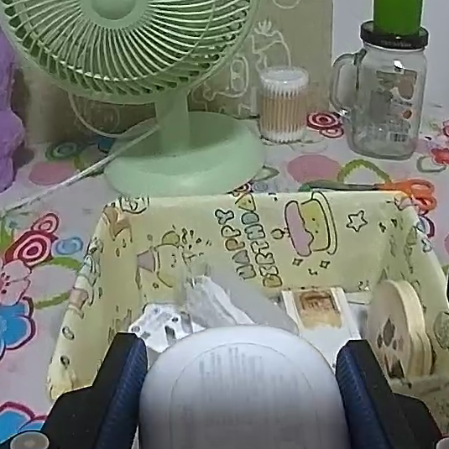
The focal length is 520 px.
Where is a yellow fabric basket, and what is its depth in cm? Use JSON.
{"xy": [255, 227], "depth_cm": 33.4}
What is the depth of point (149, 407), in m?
0.101
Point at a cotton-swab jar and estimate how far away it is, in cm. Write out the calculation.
Location: (283, 103)
Opposite edges: (284, 67), (284, 142)
Apparent size = 142 - 67 = 75 px
Real size ≈ 8.7 cm
Distance from the camera = focal length * real size / apparent size = 520 * 8.7 / 75 = 60.3 cm
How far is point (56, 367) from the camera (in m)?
0.219
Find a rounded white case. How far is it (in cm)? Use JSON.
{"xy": [243, 441], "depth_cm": 9.6}
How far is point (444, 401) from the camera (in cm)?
20.8
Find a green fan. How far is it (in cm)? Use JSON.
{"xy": [132, 3], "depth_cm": 34.9}
